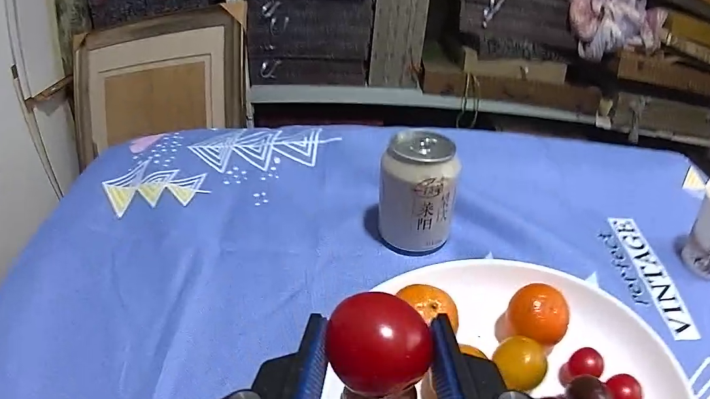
Check whether the drink can measures more than 5 in from side to side.
(A) No (B) Yes
A

The drink can — real length?
(A) 4 in (B) 7 in (C) 12 in
A

Which one is closer to the lens, the drink can or the small red tomato at <624, 388>, in this image?
(A) the drink can (B) the small red tomato
B

Please estimate how far the small red tomato at <624, 388> lies from the white oval plate at <639, 352>.
(A) 3 in (B) 2 in
B

